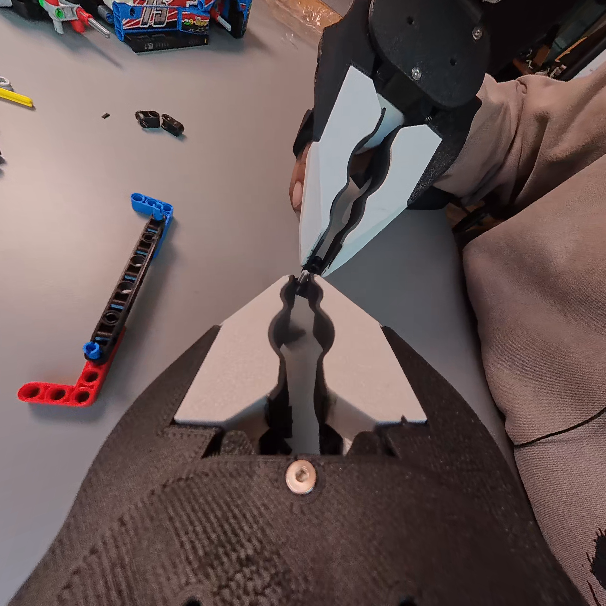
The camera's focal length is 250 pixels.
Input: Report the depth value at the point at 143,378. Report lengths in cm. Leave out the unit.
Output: 12.2
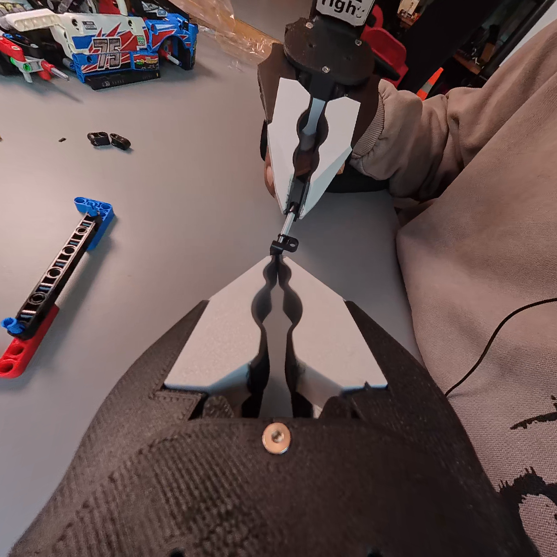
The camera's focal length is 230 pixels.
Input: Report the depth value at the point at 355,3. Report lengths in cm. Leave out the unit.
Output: 16.8
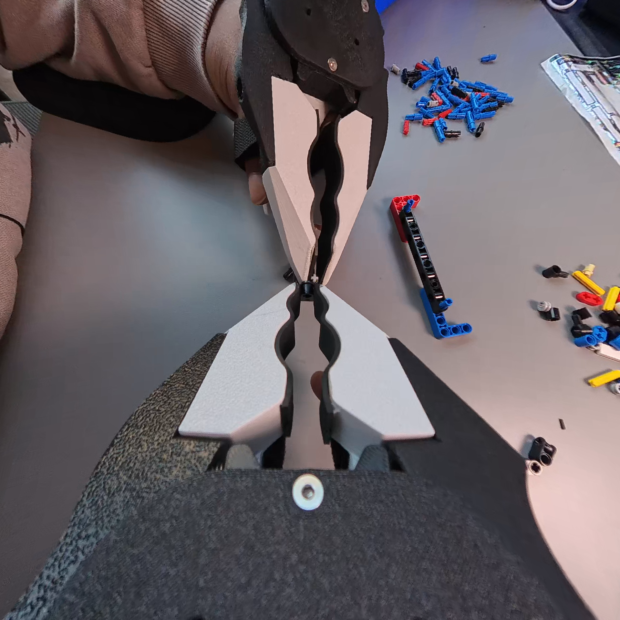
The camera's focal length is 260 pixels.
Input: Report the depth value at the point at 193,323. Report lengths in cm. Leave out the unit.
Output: 17.9
